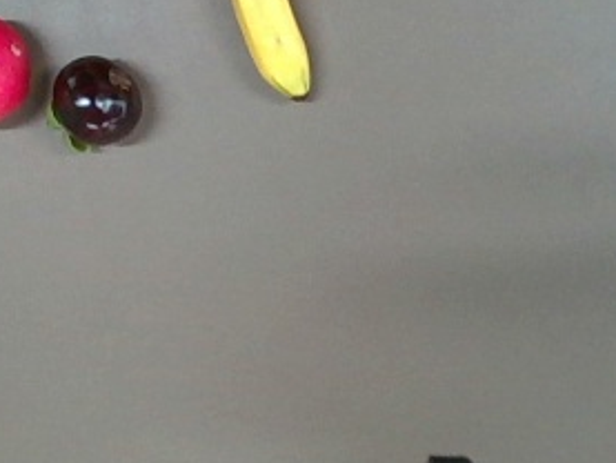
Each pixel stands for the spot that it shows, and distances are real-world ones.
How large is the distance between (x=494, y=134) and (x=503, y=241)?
0.076m

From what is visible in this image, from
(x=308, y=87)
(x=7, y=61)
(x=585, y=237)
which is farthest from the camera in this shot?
(x=585, y=237)

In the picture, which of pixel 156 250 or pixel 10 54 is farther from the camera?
pixel 156 250

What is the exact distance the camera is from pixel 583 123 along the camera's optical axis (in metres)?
0.608

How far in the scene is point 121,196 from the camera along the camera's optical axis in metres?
0.613

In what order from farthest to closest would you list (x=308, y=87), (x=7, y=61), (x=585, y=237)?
(x=585, y=237) > (x=308, y=87) > (x=7, y=61)

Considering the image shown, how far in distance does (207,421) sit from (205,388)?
26mm

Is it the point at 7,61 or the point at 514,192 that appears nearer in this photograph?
the point at 7,61

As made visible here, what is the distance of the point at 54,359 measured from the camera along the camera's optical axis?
637 mm

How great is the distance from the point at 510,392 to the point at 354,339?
0.388 ft

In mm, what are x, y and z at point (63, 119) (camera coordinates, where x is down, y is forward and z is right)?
(-75, 557, -163)

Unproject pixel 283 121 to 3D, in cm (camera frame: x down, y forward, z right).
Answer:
(-7.8, 60.5, -1.8)

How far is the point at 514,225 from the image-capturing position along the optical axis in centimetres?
62.2

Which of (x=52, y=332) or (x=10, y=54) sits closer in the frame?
(x=10, y=54)

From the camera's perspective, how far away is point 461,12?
1.945 feet

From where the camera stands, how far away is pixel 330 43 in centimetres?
59.5

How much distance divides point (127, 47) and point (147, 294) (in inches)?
7.05

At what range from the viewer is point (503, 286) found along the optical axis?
24.82 inches

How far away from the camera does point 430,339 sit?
63.7 cm

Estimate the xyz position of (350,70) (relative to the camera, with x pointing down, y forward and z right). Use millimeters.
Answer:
(-113, 599, 28)

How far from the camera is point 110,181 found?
61.1cm

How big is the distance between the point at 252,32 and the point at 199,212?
0.450ft

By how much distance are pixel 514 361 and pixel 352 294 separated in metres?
0.126
